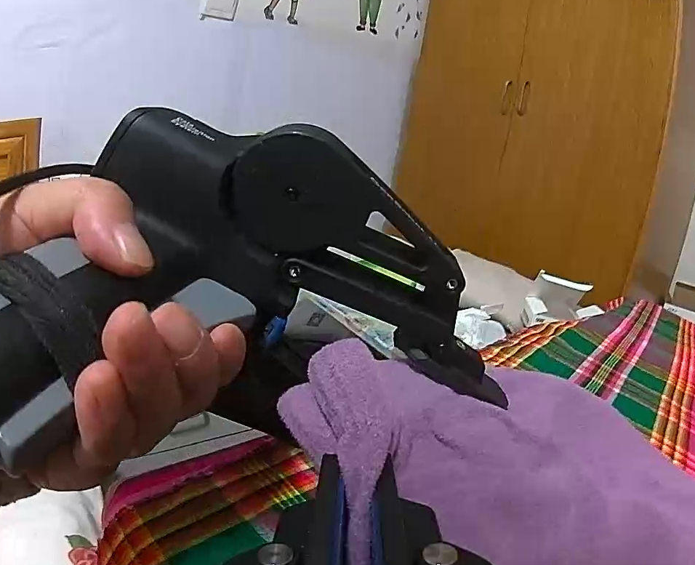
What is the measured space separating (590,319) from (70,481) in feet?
1.613

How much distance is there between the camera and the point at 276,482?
17.1cm

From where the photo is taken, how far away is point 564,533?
10.8 centimetres

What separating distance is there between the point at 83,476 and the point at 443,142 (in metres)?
1.316

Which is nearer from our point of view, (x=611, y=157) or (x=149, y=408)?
(x=149, y=408)

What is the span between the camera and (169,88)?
970 millimetres

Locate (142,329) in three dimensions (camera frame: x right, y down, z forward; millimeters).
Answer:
(-42, 9, 85)

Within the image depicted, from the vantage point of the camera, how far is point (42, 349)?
7.6 cm

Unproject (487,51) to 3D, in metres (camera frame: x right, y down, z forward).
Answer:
(0.383, -0.665, 1.101)

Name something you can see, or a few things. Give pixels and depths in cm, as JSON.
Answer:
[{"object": "wooden wardrobe", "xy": [551, 79], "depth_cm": 96.0}]

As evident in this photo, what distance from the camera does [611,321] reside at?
45.6 cm

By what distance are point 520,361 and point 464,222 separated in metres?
0.974

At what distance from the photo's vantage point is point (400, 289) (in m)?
0.161

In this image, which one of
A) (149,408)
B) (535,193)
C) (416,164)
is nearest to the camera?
(149,408)

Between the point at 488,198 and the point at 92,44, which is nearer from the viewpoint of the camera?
the point at 92,44

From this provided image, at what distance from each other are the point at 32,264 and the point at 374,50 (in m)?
1.387

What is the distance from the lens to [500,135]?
3.627 ft

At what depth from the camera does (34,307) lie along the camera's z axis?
3.10 inches
